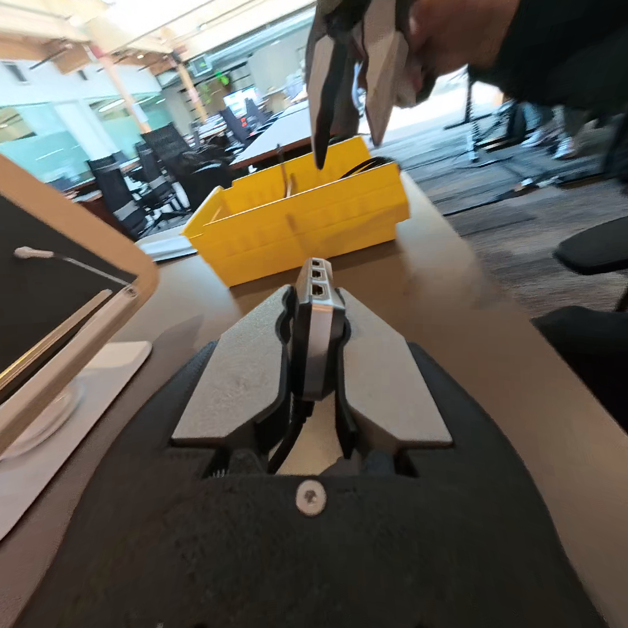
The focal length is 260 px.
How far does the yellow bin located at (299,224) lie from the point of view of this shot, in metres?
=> Approx. 0.342 metres.
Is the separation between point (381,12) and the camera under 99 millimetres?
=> No.
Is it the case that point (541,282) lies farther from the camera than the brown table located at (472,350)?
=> Yes.
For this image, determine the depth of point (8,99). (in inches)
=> Approx. 176.6 inches.
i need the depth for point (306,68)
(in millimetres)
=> Approx. 231 millimetres.
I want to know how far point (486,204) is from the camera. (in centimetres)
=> Approx. 180.0 centimetres.
